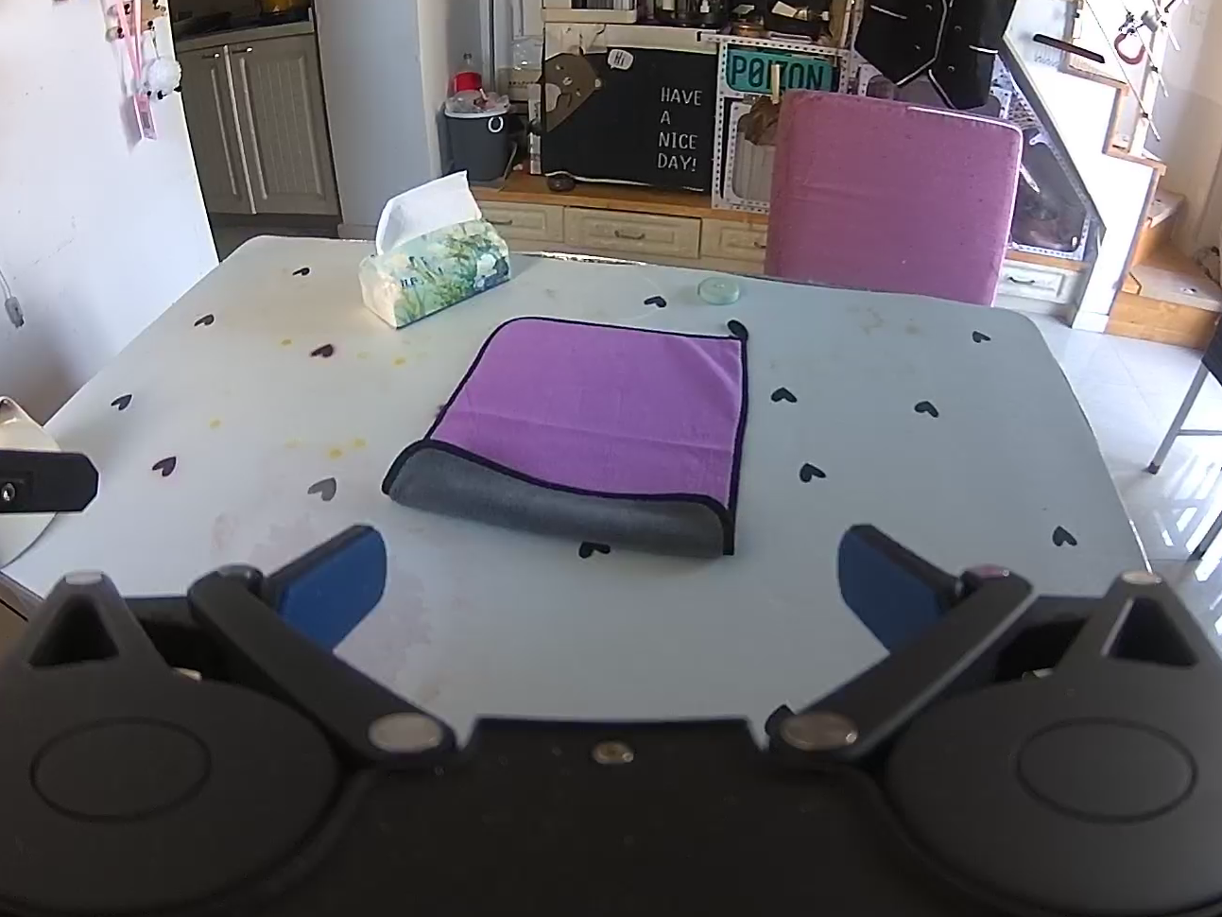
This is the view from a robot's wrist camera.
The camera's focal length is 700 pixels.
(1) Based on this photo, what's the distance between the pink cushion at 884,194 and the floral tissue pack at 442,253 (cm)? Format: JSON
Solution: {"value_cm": 152.9}
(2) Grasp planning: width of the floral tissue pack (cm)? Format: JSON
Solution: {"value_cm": 17.6}
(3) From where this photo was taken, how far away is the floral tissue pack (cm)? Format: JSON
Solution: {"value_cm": 83.0}
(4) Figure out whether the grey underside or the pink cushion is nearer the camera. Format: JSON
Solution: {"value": "grey underside"}
